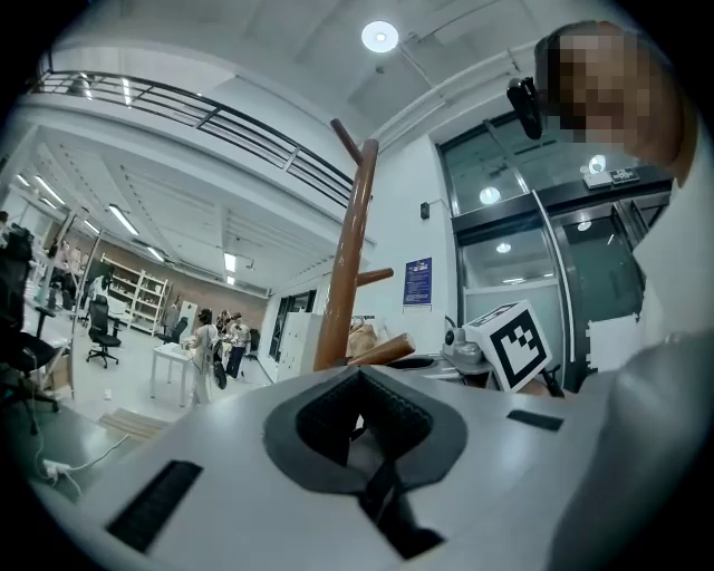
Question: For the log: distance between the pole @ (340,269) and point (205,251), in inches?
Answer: Best guess: 178 in.

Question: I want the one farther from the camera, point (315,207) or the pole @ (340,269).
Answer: My answer is point (315,207).

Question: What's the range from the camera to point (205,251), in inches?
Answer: Somewhere near 120 in.

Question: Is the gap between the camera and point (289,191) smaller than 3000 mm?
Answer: yes

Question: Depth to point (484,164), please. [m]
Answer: Roughly 1.75 m.

